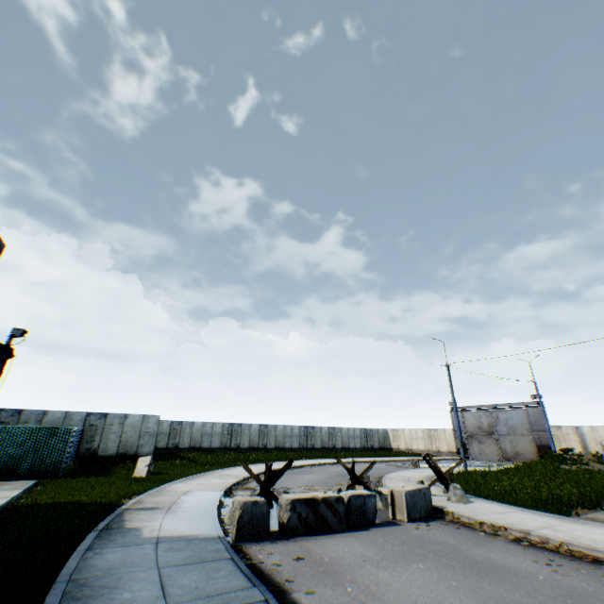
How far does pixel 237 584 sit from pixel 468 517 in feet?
26.8

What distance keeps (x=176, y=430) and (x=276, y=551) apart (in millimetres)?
32662

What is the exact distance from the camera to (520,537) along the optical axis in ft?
27.0

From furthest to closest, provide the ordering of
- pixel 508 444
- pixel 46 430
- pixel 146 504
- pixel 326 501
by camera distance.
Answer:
1. pixel 508 444
2. pixel 46 430
3. pixel 146 504
4. pixel 326 501

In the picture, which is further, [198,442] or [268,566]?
[198,442]

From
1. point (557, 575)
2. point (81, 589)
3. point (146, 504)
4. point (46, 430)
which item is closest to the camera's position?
point (81, 589)

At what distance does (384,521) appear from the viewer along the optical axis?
31.1 feet

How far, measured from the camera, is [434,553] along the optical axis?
6.95m

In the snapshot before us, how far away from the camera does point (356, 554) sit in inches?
268

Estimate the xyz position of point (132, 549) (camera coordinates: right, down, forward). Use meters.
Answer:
(-3.49, 5.11, 6.23)

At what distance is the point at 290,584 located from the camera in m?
5.36

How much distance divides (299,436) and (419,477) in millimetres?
25925

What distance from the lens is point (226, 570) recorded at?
5379 millimetres

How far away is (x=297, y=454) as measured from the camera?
3375 cm

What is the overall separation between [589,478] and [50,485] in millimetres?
26592

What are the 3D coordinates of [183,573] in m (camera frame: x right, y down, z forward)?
(-2.05, 4.70, 5.23)

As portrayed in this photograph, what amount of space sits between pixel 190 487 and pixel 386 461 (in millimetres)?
24470

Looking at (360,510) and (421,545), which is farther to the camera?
(360,510)

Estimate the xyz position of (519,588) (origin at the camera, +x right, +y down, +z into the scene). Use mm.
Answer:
(3897, 5131, 5410)

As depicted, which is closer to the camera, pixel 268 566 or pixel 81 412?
pixel 268 566

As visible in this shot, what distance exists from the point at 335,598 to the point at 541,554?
18.2ft

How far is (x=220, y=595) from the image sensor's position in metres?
4.54

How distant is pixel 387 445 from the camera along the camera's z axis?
49.0 metres
